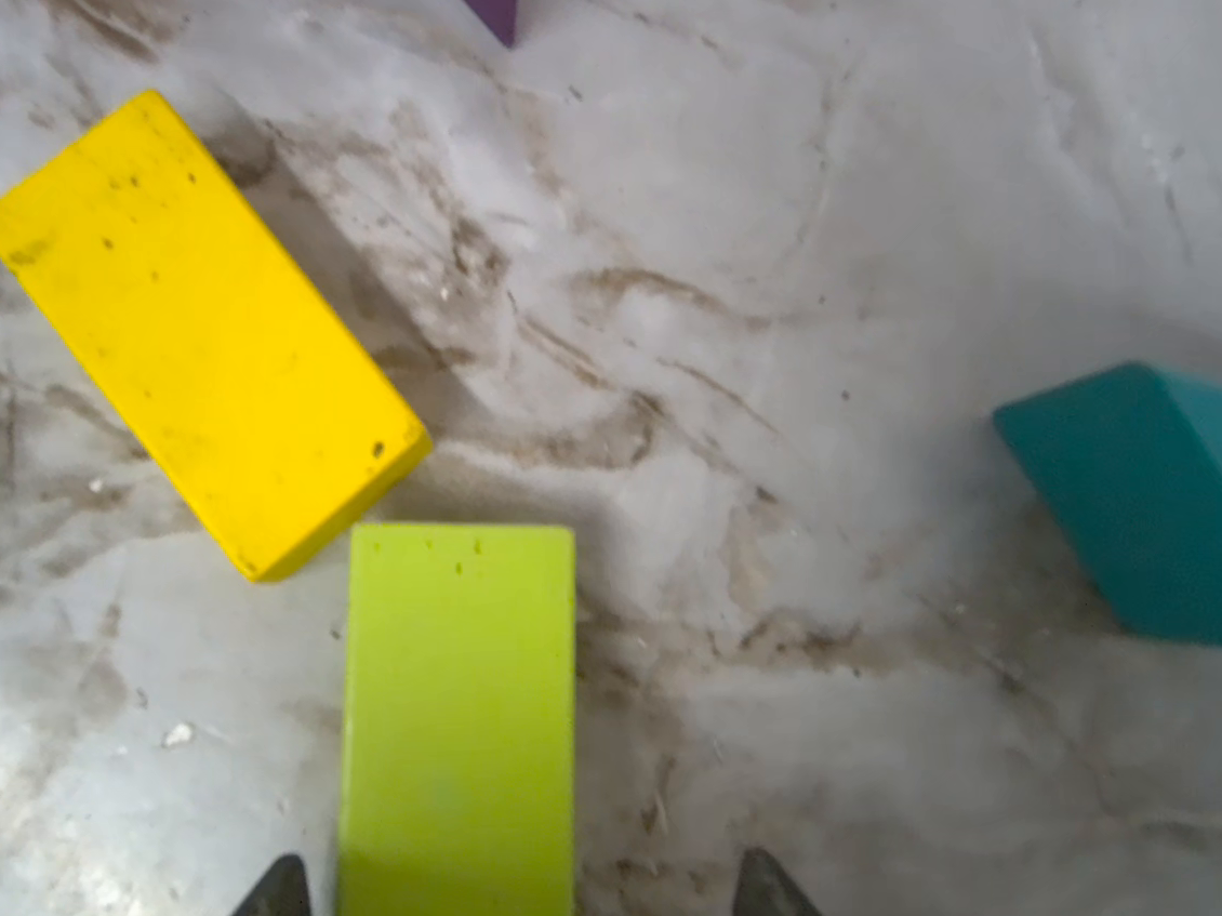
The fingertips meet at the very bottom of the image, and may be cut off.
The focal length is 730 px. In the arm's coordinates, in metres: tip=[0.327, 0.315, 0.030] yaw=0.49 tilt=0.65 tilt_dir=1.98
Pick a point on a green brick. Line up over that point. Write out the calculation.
Green brick: at (457, 734)
Where the gripper would land: (530, 895)
Error right in the image ~ -0.010 m
Error up in the image ~ 0.019 m
Image right, in the arm's axes = (cos(yaw), sin(yaw)) = (cos(0.49), sin(0.49)) = (0.882, 0.471)
Image up, in the arm's axes = (-sin(yaw), cos(yaw)) = (-0.471, 0.882)
Move = error right * image right + error up * image up = -0.010 * (0.882, 0.471) + 0.019 * (-0.471, 0.882) = (-0.018, 0.012) m
New position = tip + move = (0.327, 0.315) + (-0.018, 0.012) = (0.309, 0.327) m
Distance to move = sqrt((-0.018)**2 + 0.012**2) = 0.022 m
Already lined up (within 0.02 m)? 0.022 >= 0.02, so no
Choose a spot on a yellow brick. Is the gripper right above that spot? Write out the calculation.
Yellow brick: at (198, 331)
Where the gripper would land: (530, 895)
Error right in the image ~ -0.045 m
Error up in the image ~ 0.067 m
Image right, in the arm's axes = (cos(yaw), sin(yaw)) = (cos(0.49), sin(0.49)) = (0.882, 0.471)
Image up, in the arm's axes = (-sin(yaw), cos(yaw)) = (-0.471, 0.882)
Move = error right * image right + error up * image up = -0.045 * (0.882, 0.471) + 0.067 * (-0.471, 0.882) = (-0.071, 0.038) m
New position = tip + move = (0.327, 0.315) + (-0.071, 0.038) = (0.256, 0.353) m
Distance to move = sqrt((-0.071)**2 + 0.038**2) = 0.081 m
Lined up (within 0.02 m)? 0.081 >= 0.02, so no
